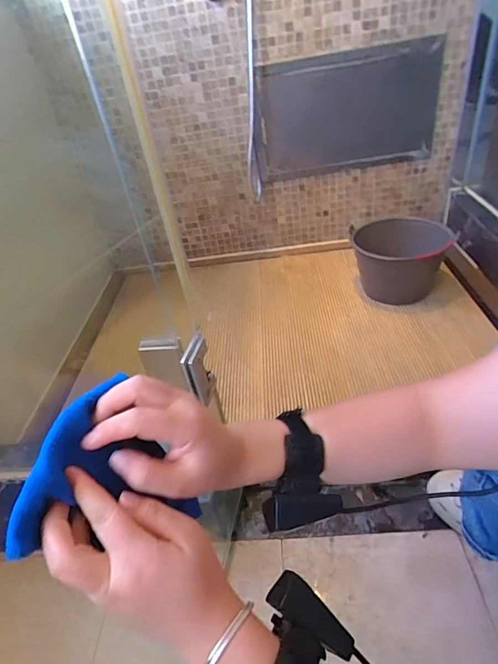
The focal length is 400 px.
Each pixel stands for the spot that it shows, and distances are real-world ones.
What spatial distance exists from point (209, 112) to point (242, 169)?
7.55 inches

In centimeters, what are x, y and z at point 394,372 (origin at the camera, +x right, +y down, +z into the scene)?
(35.5, 9.9, 98.1)

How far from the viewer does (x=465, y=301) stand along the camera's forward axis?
1107 millimetres

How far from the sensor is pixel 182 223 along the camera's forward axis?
142.5 cm

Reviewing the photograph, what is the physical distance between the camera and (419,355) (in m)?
0.996

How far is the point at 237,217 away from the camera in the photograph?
1.432 metres

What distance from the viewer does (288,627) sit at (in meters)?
0.301

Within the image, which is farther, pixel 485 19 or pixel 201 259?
pixel 201 259

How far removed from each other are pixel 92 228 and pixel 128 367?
0.565 m

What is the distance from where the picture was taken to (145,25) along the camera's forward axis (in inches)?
44.49

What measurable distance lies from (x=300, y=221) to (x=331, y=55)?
0.491 metres

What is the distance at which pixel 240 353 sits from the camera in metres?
1.045

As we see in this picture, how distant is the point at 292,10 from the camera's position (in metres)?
1.100

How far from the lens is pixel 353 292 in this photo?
1.197m

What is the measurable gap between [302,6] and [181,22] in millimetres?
338

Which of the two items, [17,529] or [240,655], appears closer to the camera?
[17,529]

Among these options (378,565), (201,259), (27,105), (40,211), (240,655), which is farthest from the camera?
(201,259)

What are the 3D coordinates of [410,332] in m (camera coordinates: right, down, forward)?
(0.421, 0.002, 1.045)

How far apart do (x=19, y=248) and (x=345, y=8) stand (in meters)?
1.215

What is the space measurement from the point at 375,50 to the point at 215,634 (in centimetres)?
139.2

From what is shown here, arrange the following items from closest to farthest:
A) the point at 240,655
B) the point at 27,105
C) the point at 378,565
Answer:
the point at 240,655
the point at 378,565
the point at 27,105

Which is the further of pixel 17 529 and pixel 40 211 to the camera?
pixel 40 211

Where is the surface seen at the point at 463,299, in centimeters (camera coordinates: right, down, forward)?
(59.6, -9.1, 111.2)
